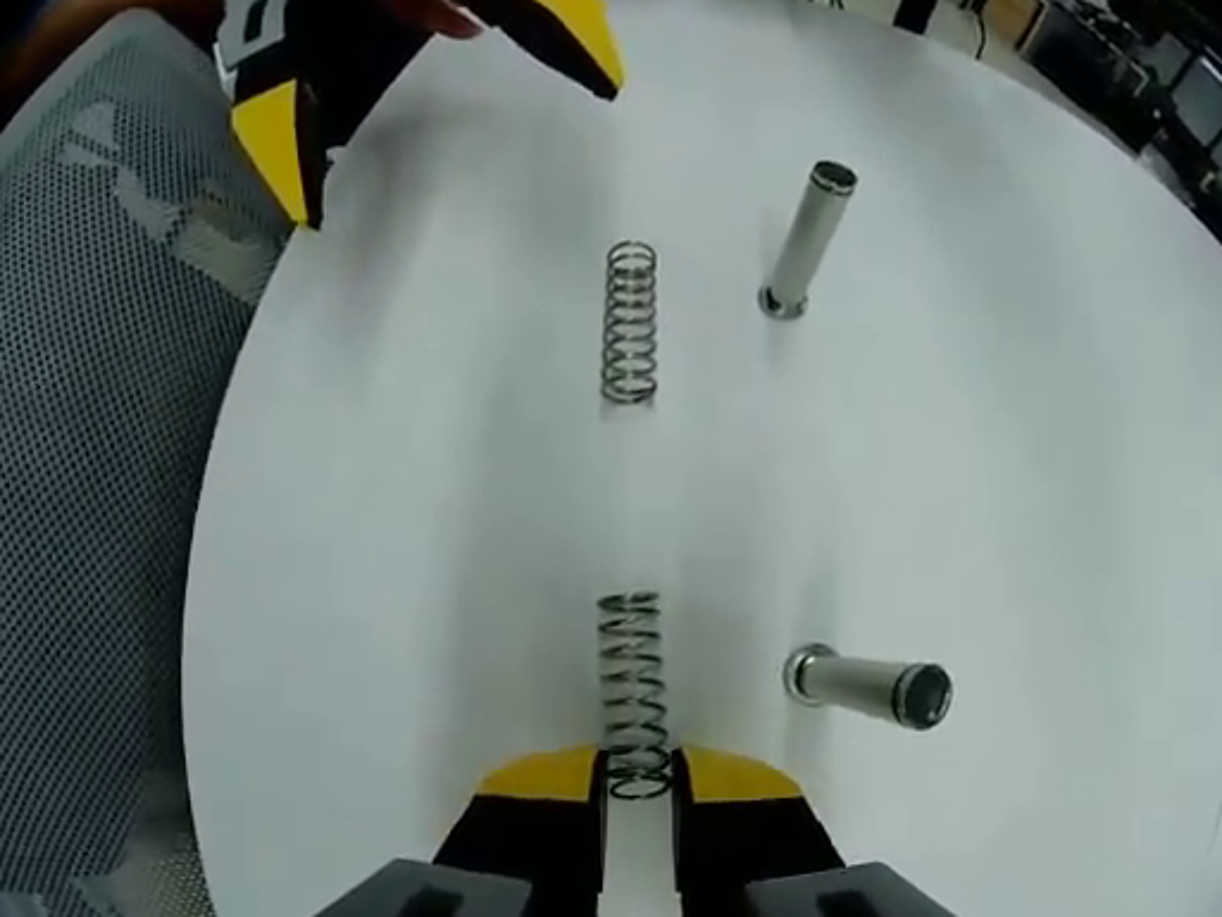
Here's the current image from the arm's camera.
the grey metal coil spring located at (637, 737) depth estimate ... 12 cm.
